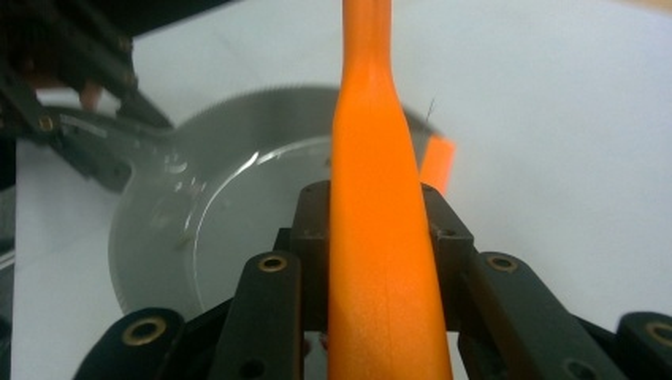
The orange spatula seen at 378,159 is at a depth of 91 mm.
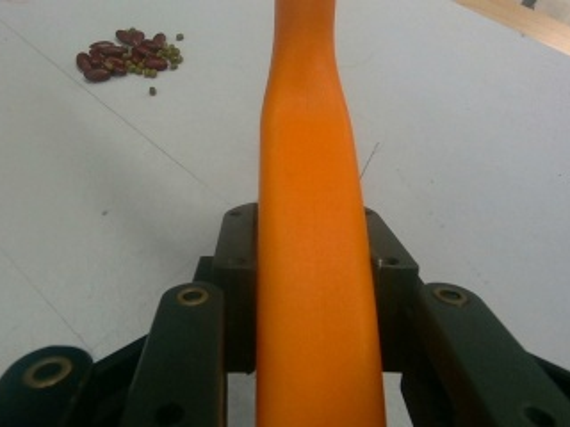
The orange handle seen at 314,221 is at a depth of 83 mm.
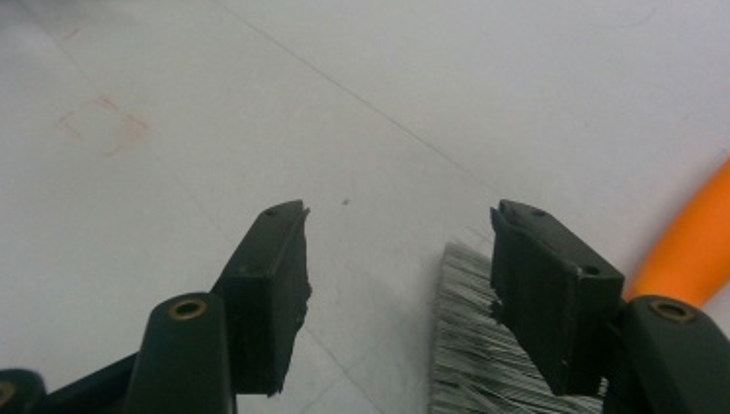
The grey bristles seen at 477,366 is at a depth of 132 mm.
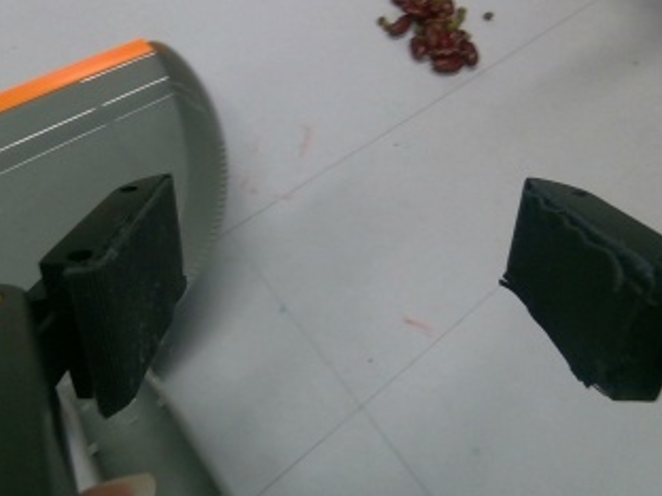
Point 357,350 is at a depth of 184 mm.
